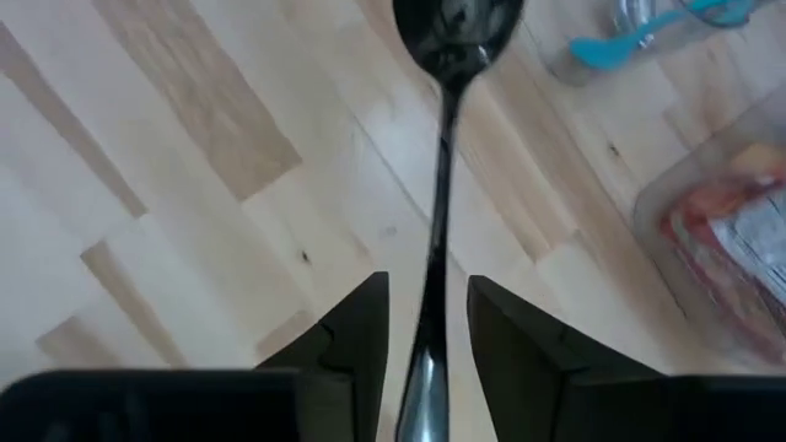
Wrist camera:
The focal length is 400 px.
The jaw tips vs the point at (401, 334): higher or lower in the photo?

Higher.

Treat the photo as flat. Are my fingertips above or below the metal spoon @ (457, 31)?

Below.

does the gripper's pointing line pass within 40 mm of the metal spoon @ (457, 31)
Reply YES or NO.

NO.

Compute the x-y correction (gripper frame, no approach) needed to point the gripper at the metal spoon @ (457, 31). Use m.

0.007 m to the right, 0.067 m up.

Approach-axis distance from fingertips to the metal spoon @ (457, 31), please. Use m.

0.029 m.

